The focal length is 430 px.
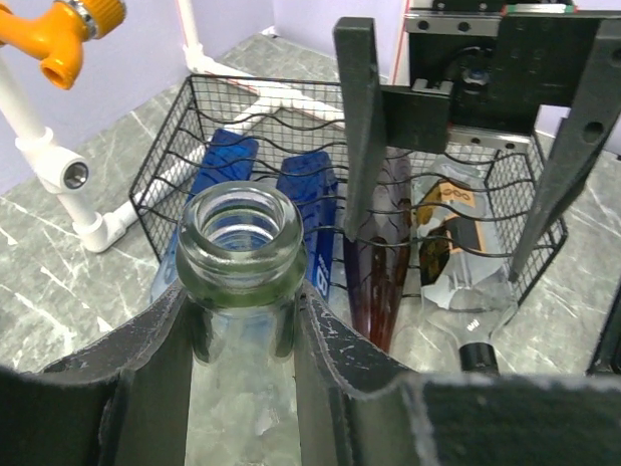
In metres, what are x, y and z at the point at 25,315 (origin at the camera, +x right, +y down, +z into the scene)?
(-0.321, 0.093, 0.454)

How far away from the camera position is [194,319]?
0.386ft

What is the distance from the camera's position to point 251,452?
0.164 meters

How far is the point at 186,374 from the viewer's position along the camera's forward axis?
10.8cm

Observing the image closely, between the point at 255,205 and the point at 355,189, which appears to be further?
the point at 355,189

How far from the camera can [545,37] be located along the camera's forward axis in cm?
21.1

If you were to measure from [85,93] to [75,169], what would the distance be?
0.291 m

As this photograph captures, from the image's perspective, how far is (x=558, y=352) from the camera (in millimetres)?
455

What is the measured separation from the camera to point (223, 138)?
535 mm

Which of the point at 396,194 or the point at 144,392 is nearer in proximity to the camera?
the point at 144,392

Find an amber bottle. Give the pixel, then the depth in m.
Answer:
(376, 289), 0.431 m

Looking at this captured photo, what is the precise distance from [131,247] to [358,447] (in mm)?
515

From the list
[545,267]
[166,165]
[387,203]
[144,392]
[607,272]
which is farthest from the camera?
[166,165]

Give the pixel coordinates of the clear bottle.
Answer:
[241, 255]

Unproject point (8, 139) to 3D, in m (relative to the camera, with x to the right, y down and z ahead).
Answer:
(-0.413, -0.129, 0.551)

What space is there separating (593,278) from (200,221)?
1.748ft

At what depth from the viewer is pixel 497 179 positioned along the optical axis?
0.515m

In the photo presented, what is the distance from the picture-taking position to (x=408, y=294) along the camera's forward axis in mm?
463

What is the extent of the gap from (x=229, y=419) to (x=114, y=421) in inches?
3.92
